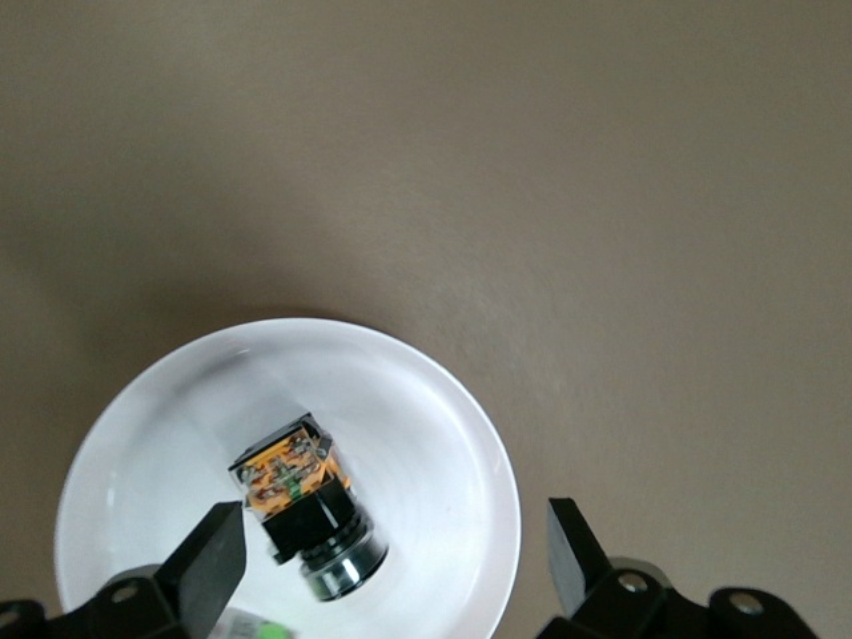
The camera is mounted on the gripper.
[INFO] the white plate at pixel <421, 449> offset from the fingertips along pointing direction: 6.1 cm
